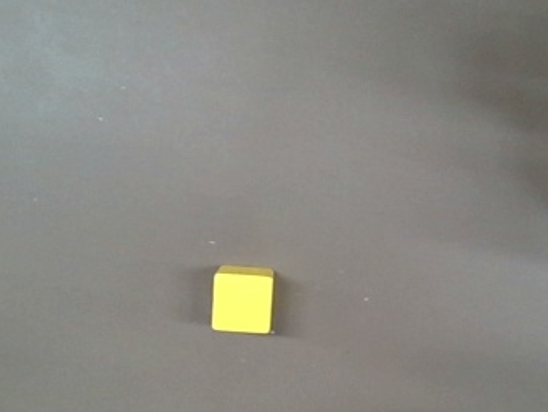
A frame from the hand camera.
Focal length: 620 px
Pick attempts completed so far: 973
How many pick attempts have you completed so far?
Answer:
I have completed 973 pick attempts so far.
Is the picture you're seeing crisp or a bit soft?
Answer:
The picture is a bit soft and grainy, without much fine detail.
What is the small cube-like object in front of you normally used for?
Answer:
A small block like that is normally used for stacking, building or sorting.
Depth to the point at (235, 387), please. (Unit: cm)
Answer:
Roughly 58.3 centimetres from the viewpoint.
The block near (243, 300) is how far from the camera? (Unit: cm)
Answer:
The block near (243, 300) sits about 52.6 centimetres away.
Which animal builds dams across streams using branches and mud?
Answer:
The beaver
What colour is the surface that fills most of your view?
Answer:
Greyish brown
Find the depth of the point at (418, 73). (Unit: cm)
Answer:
56.3 centimetres.
